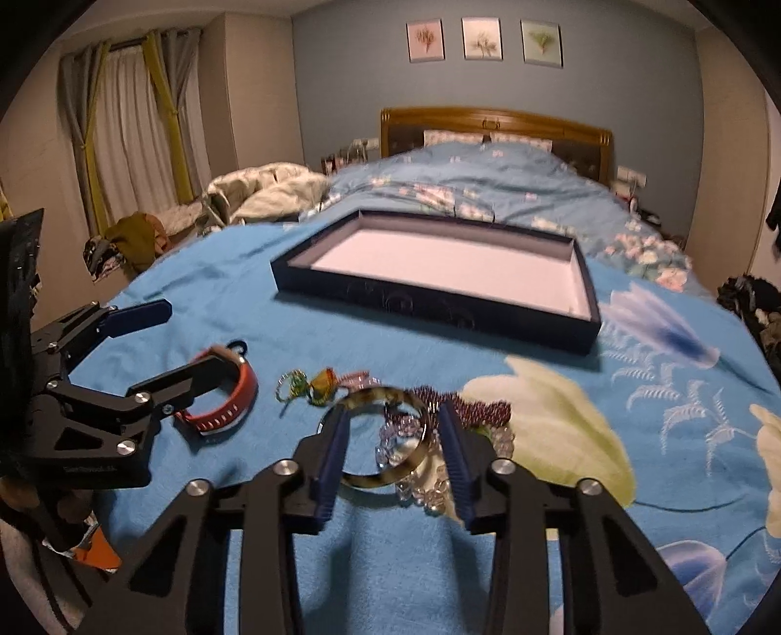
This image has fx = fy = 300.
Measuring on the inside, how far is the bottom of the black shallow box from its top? about 0.03 meters
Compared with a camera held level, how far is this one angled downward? about 36 deg
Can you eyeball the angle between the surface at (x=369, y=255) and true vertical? about 89 deg
